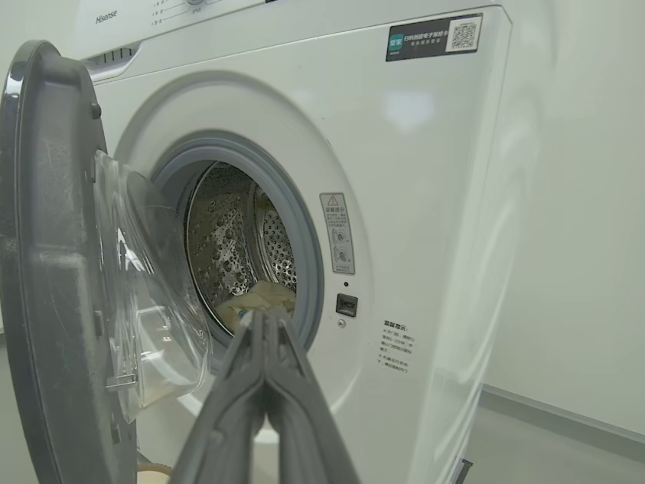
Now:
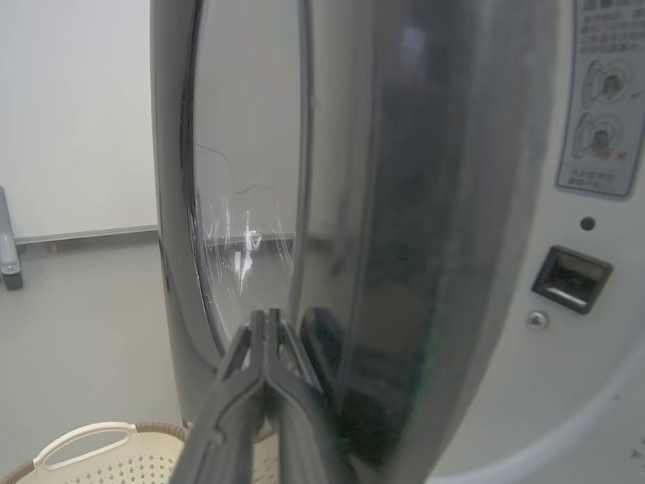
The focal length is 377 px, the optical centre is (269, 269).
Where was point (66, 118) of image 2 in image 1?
out of view
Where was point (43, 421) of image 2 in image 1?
out of view
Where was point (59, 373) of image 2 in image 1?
[5, 466]
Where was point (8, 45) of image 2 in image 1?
out of view
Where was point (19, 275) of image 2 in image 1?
out of view
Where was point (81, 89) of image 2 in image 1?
out of view
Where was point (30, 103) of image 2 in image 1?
out of view
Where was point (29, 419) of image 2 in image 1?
out of view
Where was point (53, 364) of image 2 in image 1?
out of view
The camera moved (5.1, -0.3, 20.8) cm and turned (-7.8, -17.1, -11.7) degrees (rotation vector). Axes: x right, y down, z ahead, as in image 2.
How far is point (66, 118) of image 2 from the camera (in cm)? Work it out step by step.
In image 1: out of view, so can't triangulate
Estimated depth ≈ 99.7 cm
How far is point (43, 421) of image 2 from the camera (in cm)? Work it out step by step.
In image 1: out of view, so can't triangulate
Estimated depth ≈ 59.8 cm
